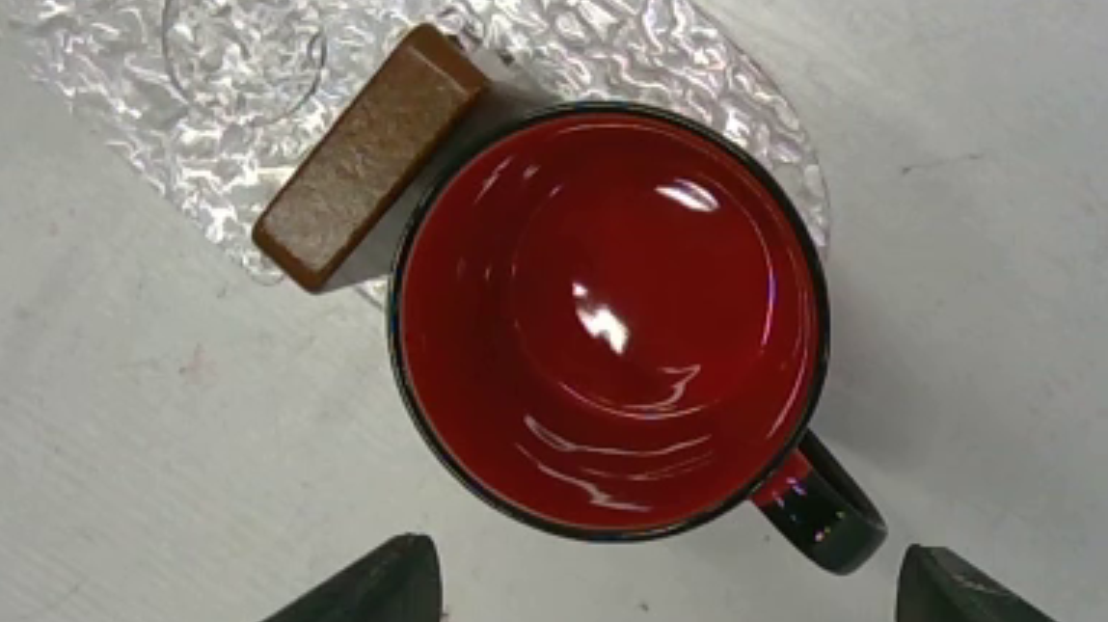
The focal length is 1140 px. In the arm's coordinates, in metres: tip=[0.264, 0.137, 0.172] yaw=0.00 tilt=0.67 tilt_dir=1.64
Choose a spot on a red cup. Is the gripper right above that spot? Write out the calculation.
Red cup: pixel (611, 284)
Spot straight below the gripper: (704, 377)
Offset right in the picture ≈ -0.025 m
Offset up in the picture ≈ 0.024 m
Picture right, in the arm's axes = (cos(yaw), sin(yaw)) = (cos(0.00), sin(0.00)) = (1.000, 0.000)
Picture up, in the arm's axes = (-sin(yaw), cos(yaw)) = (0.000, 1.000)
Move = offset right · picture right + offset up · picture up = -0.025 · (1.000, 0.000) + 0.024 · (0.000, 1.000) = (-0.025, 0.024) m
Goal = tip + move = (0.264, 0.137) + (-0.025, 0.024) = (0.239, 0.161) m
Distance to move = √((-0.025)² + 0.024²) = 0.035 m
Lined up (within 0.02 m)? 0.035 ≥ 0.02, so no
